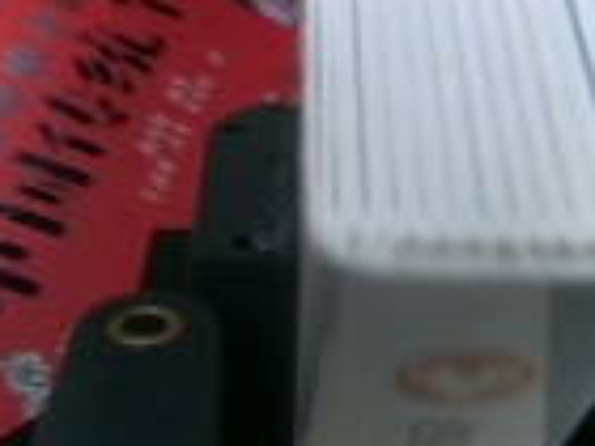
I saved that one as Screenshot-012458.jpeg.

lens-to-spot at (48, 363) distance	16.7 centimeters
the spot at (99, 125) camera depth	19.3 centimeters
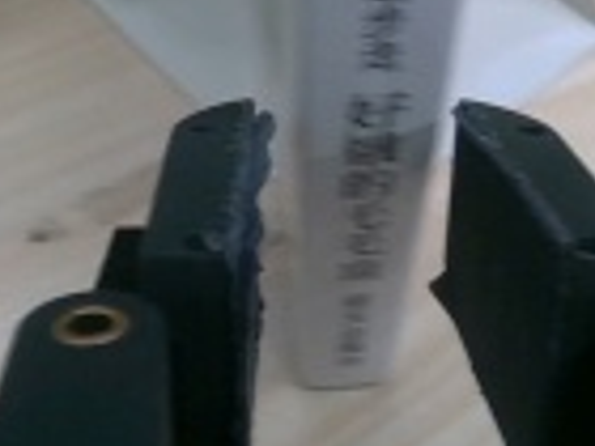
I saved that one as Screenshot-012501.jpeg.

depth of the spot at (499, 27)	20.5 centimeters
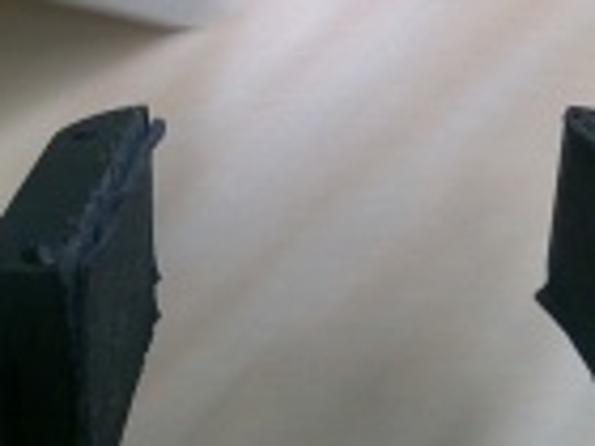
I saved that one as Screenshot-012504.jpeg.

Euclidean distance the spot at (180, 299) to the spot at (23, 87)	4.5 centimeters
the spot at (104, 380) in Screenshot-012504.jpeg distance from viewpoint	8.0 centimeters
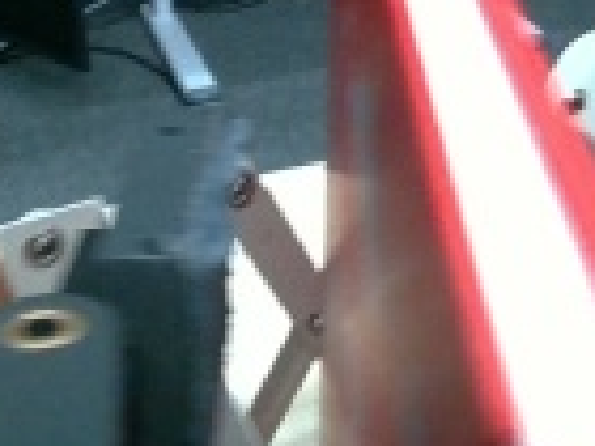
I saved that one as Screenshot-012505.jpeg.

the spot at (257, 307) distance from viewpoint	40.4 centimeters
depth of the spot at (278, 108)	181.1 centimeters
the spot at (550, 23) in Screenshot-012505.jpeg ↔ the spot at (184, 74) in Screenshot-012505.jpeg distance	88.3 centimeters
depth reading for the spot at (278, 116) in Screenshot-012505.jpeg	178.2 centimeters
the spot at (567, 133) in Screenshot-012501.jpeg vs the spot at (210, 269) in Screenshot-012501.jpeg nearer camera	The spot at (210, 269) in Screenshot-012501.jpeg
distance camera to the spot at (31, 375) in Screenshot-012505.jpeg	6.7 centimeters
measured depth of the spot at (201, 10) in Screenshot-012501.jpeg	20.2 centimeters
